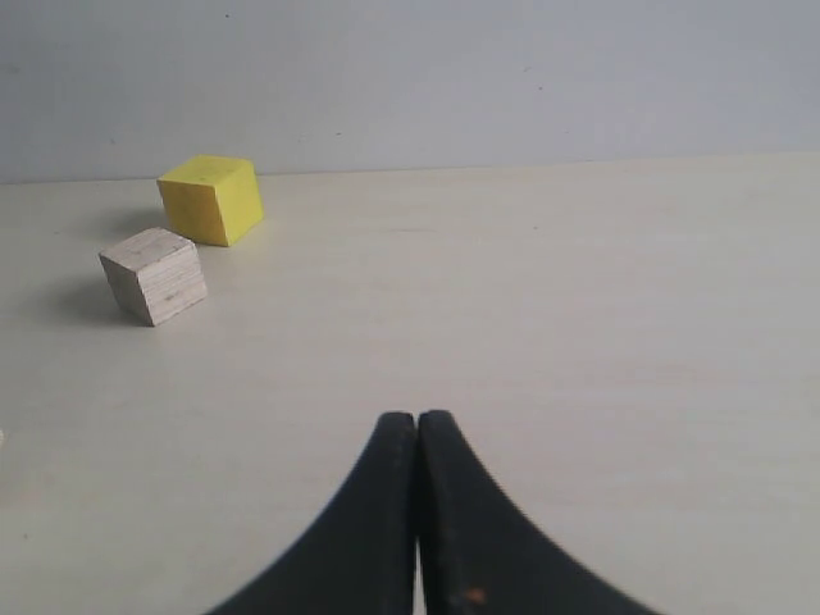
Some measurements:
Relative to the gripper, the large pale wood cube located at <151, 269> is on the left.
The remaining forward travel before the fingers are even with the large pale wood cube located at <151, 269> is 33.2 centimeters.
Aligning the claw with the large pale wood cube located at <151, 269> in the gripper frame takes 18.1 centimeters to the left and 7.7 centimeters down.
